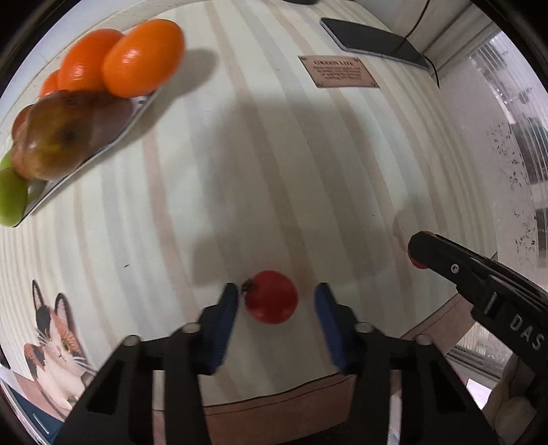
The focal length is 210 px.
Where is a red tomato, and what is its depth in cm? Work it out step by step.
Location: (271, 294)
Edge pixels: (249, 312), (292, 283)
Apparent span = √((292 - 249)² + (312 - 283)²) = 52 px
Physical span ≈ 3.3 cm
Depth = focal length × physical span / apparent span = 210 × 3.3 / 52 = 13.3 cm
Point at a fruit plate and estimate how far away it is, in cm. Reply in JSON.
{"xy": [141, 102], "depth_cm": 12.1}
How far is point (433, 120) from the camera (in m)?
0.174
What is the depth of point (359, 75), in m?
0.165
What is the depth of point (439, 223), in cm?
16.2
